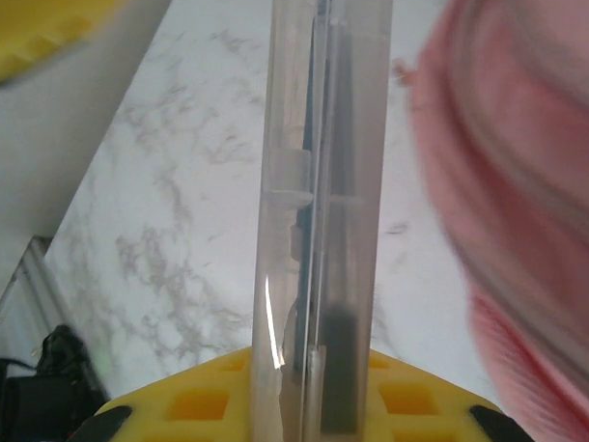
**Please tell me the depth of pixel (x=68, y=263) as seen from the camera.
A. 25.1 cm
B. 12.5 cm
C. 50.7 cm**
C

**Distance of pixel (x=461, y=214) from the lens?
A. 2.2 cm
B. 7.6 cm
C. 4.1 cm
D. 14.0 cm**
D

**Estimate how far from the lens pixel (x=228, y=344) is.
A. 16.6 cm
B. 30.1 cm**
B

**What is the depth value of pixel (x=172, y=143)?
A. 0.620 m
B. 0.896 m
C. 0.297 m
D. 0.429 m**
D

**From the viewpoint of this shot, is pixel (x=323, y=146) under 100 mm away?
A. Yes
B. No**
A

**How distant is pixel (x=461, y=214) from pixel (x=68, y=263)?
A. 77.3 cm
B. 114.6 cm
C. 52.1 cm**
C

